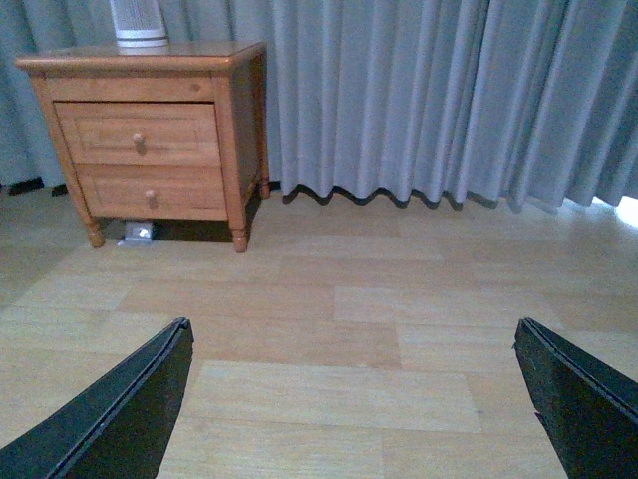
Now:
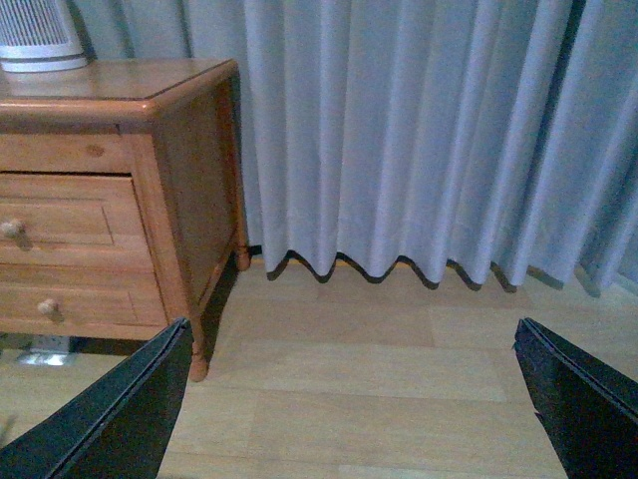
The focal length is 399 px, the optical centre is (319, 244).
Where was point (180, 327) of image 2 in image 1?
on the gripper
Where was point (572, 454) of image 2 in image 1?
on the gripper
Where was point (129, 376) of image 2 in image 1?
on the gripper
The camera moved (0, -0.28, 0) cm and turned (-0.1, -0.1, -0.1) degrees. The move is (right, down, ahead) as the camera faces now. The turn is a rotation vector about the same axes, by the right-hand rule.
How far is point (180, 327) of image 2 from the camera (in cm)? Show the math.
Same point in image 1: it moves with the camera, so can't triangulate
Depth ~ 9.4 cm
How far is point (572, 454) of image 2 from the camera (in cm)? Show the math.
Same point in image 1: it moves with the camera, so can't triangulate
Depth ~ 8.2 cm
